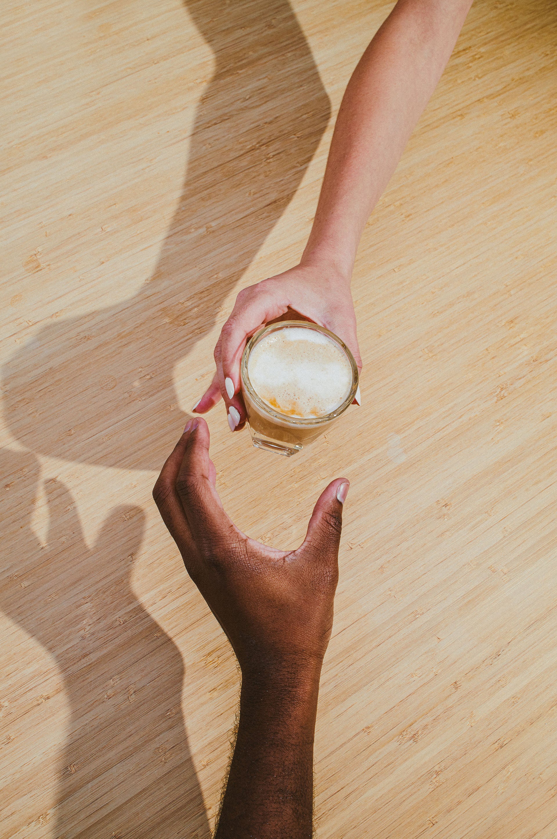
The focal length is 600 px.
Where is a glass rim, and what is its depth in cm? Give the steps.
Location: (285, 415)
Edge pixels: (246, 344), (348, 406)
Apparent size = √((348 − 246)² + (406 − 344)²) = 119 px
True size ≈ 7.9 cm
Distance = focal length × true size ÷ apparent size = 600 × 7.9 ÷ 119 = 39.8 cm
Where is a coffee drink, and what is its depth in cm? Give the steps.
Location: (295, 384)
Edge pixels: (273, 450), (315, 326)
Apparent size = √((315 − 273)² + (450 − 326)²) = 131 px
True size ≈ 9.1 cm
Distance = focal length × true size ÷ apparent size = 600 × 9.1 ÷ 131 = 41.7 cm
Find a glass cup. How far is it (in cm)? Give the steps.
Location: (279, 423)
Edge pixels: (277, 453), (302, 320)
Apparent size = √((302 − 277)² + (453 − 320)²) = 135 px
True size ≈ 9.4 cm
Distance = focal length × true size ÷ apparent size = 600 × 9.4 ÷ 135 = 41.8 cm
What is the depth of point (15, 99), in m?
0.560
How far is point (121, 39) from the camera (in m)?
0.590
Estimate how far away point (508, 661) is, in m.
0.467
